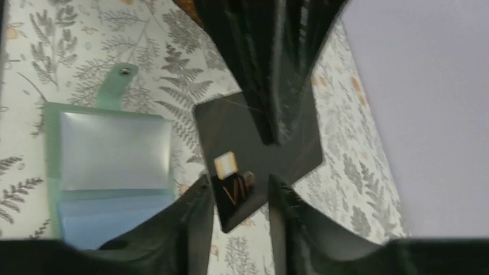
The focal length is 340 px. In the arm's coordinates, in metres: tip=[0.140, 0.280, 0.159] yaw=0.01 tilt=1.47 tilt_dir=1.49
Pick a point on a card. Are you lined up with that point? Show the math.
Card: at (233, 125)
Where the gripper would land if lowered vertically: (240, 181)
Error right in the image: about -0.014 m
Error up in the image: about 0.017 m
Image right, in the arm's axes = (cos(yaw), sin(yaw)) = (cos(0.01), sin(0.01)) = (1.000, 0.010)
Image up, in the arm's axes = (-sin(yaw), cos(yaw)) = (-0.010, 1.000)
Move = error right * image right + error up * image up = -0.014 * (1.000, 0.010) + 0.017 * (-0.010, 1.000) = (-0.014, 0.017) m
New position = tip + move = (0.140, 0.280) + (-0.014, 0.017) = (0.126, 0.297) m
Length of the move = sqrt((-0.014)^2 + 0.017^2) = 0.022 m
Lined up (within 0.02 m)? 0.022 >= 0.02, so no
